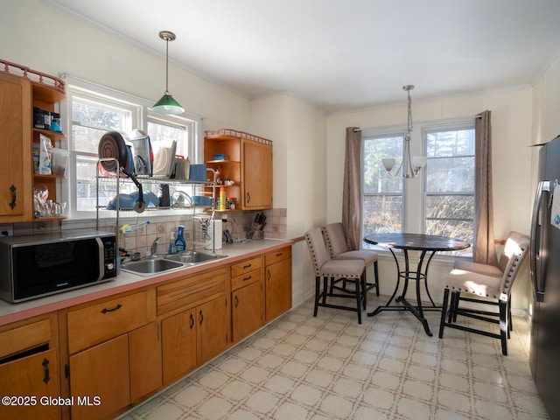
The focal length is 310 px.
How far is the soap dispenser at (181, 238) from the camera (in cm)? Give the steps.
Endpoints: (178, 225), (181, 251)
True size ≈ 23.7 cm
Size in pixels = √((181 - 178)² + (251 - 225)²) = 26 px
Distance = focal length × true size / size in pixels = 310 × 23.7 / 26 = 282.6 cm
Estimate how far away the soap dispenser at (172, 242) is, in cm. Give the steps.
Endpoints: (172, 231), (172, 254)
True size ≈ 21.0 cm
Size in pixels = 254 - 231 = 23 px
Distance = focal length × true size / size in pixels = 310 × 21.0 / 23 = 283.0 cm
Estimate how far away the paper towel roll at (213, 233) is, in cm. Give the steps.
Endpoints: (214, 219), (214, 250)
True size ≈ 29.5 cm
Size in pixels = 250 - 219 = 31 px
Distance = focal length × true size / size in pixels = 310 × 29.5 / 31 = 295.0 cm
